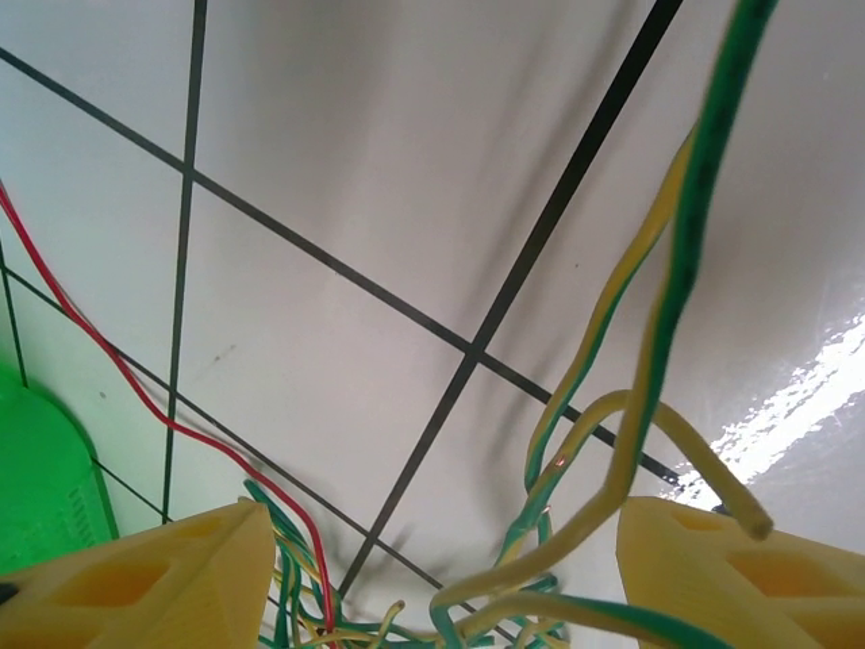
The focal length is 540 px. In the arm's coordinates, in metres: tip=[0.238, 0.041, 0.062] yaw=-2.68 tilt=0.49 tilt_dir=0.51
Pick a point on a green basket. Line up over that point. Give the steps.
Green basket: at (56, 510)
Where the gripper would land: (540, 377)
Gap right in the picture ≈ -0.219 m
Gap up in the picture ≈ -0.118 m
Picture right, in the arm's axes = (cos(yaw), sin(yaw)) = (cos(-2.68), sin(-2.68)) = (-0.895, -0.445)
Picture up, in the arm's axes = (-sin(yaw), cos(yaw)) = (0.445, -0.895)
Move = gap right × picture right + gap up × picture up = -0.219 × (-0.895, -0.445) + (-0.118) × (0.445, -0.895) = (0.143, 0.203) m
New position = tip + move = (0.238, 0.041) + (0.143, 0.203) = (0.381, 0.244) m
Distance to move = √(0.143² + 0.203²) = 0.248 m
Lined up before the move (within 0.02 m)? 0.248 ≥ 0.02, so no
